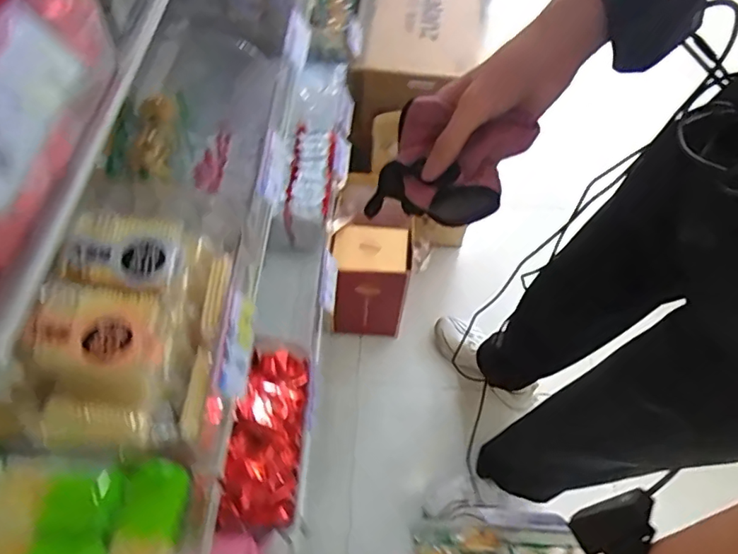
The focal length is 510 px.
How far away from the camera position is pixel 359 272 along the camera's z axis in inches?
41.61

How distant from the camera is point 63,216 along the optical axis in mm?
308

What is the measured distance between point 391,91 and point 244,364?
3.163 ft

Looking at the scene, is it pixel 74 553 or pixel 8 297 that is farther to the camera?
pixel 74 553

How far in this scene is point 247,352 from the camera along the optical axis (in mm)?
507

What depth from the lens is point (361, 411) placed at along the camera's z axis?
126.4 centimetres

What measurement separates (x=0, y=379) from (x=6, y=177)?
10.1cm

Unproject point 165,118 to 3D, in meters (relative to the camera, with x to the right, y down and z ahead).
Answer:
(-0.295, -0.231, 0.742)

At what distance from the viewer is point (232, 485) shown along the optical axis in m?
0.61

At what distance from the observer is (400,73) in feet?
4.21

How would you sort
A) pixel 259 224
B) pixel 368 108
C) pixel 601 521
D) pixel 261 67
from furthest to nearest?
pixel 368 108 > pixel 261 67 > pixel 259 224 > pixel 601 521

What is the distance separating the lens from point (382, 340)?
132.5 centimetres

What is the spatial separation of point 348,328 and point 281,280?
37.5 centimetres

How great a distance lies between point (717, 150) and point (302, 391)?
567 mm

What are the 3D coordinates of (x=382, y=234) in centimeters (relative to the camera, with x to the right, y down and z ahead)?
(2.8, -9.3, 111.1)

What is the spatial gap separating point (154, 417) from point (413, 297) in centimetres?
96.3

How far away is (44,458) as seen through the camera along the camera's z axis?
39.4 cm

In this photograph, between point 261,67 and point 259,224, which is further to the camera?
point 261,67

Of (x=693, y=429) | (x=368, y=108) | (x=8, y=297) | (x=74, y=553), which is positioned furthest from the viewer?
(x=368, y=108)

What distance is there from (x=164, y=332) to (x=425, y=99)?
12.24 inches

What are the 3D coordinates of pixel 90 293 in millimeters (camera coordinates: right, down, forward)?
(-256, 15, 469)

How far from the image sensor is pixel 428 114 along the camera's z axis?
416mm
